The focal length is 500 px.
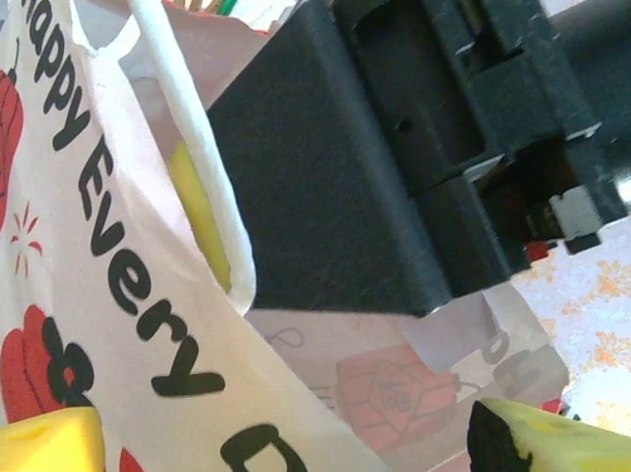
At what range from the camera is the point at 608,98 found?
107 mm

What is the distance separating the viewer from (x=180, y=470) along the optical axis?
0.092m

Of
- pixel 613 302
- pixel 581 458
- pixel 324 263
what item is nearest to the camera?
pixel 581 458

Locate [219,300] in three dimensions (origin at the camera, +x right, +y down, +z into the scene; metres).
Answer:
(-0.017, 0.011, 0.086)

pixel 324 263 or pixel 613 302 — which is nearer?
pixel 324 263

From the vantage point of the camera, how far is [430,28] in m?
0.091

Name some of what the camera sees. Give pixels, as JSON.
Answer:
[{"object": "printed bag wall", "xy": [76, 267]}]

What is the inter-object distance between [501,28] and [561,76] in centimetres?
1.4

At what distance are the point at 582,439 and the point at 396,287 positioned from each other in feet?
0.114

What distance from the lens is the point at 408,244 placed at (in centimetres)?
8.5

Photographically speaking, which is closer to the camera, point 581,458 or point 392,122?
point 581,458

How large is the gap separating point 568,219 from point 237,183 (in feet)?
0.216

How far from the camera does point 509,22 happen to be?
9.6 cm

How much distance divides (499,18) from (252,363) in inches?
3.08

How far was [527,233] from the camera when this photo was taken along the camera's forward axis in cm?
13.2

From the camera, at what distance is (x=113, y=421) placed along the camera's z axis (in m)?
0.102

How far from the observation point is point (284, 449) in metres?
0.081

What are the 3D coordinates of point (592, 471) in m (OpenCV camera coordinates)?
(0.038, 0.033, 0.070)
